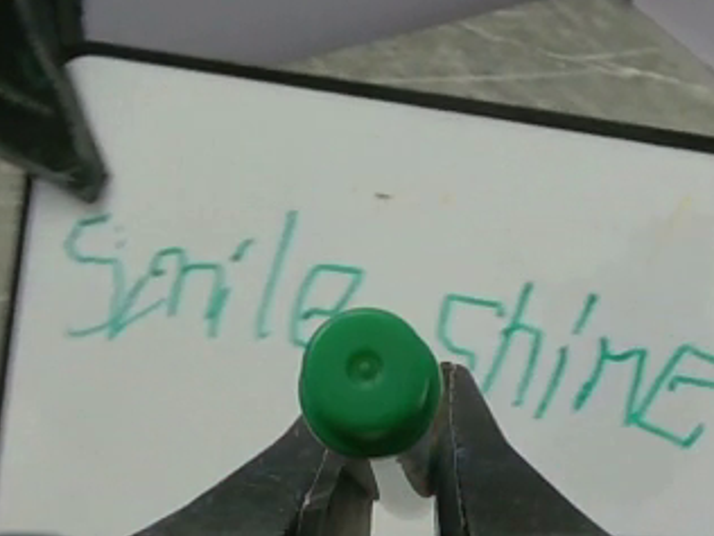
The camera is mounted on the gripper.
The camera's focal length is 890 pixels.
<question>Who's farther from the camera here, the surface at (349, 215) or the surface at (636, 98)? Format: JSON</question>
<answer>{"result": "surface at (636, 98)"}</answer>
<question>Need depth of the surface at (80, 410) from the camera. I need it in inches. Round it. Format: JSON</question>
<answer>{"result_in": 15}</answer>
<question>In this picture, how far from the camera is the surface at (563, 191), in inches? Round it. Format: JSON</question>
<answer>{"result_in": 13}</answer>
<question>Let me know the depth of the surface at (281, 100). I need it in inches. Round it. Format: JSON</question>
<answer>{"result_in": 14}</answer>
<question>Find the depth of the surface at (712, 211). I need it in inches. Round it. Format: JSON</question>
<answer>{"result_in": 12}</answer>
